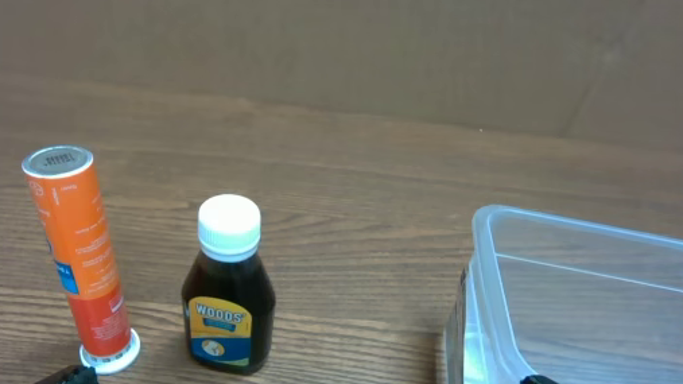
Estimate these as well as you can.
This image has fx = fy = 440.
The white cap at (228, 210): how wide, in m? 0.028 m.
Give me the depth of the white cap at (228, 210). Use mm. 208 mm.
